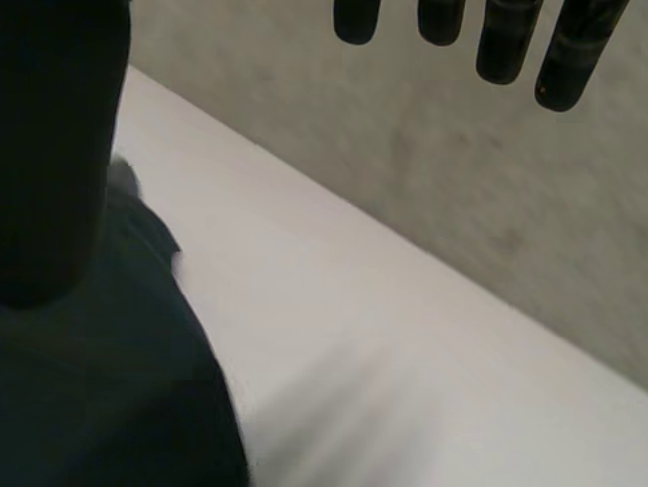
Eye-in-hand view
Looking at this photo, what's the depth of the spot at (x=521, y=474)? Around 47.1 centimeters.
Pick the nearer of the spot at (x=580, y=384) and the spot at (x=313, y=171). The spot at (x=580, y=384).
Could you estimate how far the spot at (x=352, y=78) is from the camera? Around 70.0 centimeters.
